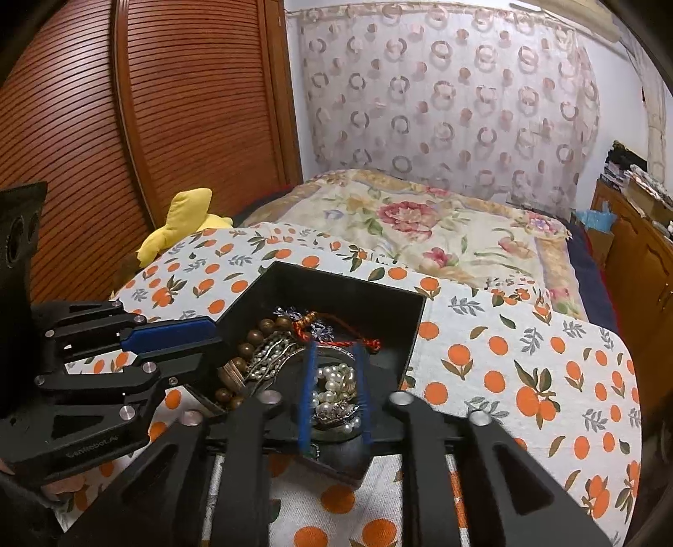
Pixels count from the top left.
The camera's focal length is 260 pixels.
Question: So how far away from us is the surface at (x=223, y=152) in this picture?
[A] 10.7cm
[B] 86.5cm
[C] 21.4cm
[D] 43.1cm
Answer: [B]

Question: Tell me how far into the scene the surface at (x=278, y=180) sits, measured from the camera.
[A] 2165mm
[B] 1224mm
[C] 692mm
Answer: [B]

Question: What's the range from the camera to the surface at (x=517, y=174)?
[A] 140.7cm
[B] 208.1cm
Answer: [A]

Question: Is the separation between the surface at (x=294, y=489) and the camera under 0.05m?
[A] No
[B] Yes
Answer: [A]

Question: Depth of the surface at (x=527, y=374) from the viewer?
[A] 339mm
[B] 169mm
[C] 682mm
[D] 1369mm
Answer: [B]

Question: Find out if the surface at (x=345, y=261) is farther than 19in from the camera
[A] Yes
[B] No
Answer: [B]

